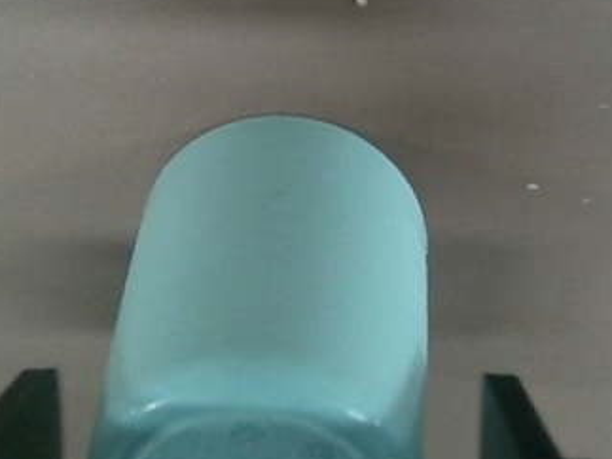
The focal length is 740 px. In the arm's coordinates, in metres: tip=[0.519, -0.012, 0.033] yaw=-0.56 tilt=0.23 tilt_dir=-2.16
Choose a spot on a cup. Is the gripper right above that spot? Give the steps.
Cup: at (264, 361)
Spot straight below the gripper: (286, 295)
Error right in the image ≈ 0.001 m
Error up in the image ≈ 0.040 m, ignoring height (the point only appears below the landing spot because of the viewpoint)
Image right, in the arm's axes = (cos(yaw), sin(yaw)) = (cos(-0.56), sin(-0.56)) = (0.847, -0.531)
Image up, in the arm's axes = (-sin(yaw), cos(yaw)) = (0.531, 0.847)
Move = error right * image right + error up * image up = 0.001 * (0.847, -0.531) + 0.040 * (0.531, 0.847) = (0.022, 0.033) m
New position = tip + move = (0.519, -0.012) + (0.022, 0.033) = (0.541, 0.021) m
Distance to move = sqrt(0.022^2 + 0.033^2) = 0.040 m
Lined up (within 0.02 m)? 0.040 >= 0.02, so no
